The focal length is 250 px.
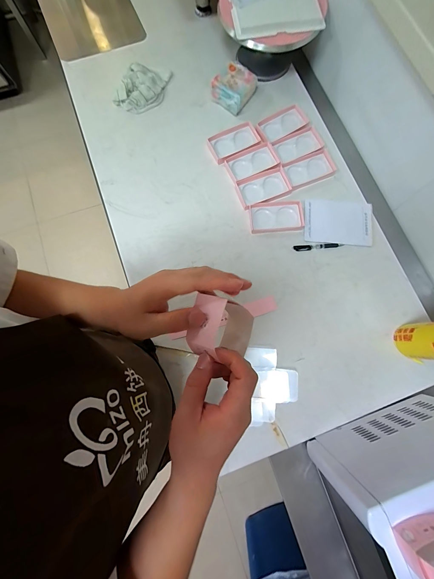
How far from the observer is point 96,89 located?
31.00 inches

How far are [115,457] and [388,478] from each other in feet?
1.371

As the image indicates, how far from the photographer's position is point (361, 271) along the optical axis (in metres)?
0.681

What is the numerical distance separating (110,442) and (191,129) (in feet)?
2.738

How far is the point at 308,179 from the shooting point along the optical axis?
0.728 m

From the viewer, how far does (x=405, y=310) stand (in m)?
0.656

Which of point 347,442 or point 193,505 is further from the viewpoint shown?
point 347,442

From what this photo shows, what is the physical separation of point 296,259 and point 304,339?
0.216 m

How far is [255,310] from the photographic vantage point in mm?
619

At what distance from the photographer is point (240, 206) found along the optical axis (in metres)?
0.697

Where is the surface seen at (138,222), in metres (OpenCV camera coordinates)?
(-0.223, -0.191, 0.703)

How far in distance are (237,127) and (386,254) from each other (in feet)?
1.890

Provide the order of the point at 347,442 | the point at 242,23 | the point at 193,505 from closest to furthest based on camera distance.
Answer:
the point at 193,505, the point at 347,442, the point at 242,23

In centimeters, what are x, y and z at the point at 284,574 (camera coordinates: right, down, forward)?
(22.8, 96.4, 83.4)

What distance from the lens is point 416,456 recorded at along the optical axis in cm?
41.9

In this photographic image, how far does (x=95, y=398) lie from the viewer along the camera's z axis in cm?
27.8

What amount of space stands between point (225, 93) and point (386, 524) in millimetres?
1023

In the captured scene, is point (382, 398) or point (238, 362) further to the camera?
point (382, 398)

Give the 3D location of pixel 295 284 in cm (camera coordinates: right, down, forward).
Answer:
(21.1, -1.3, 66.6)

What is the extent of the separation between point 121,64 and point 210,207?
1.930 ft

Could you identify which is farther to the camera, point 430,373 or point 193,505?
point 430,373

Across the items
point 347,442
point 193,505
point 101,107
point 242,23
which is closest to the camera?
point 193,505

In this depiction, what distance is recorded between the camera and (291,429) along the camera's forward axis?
587 mm
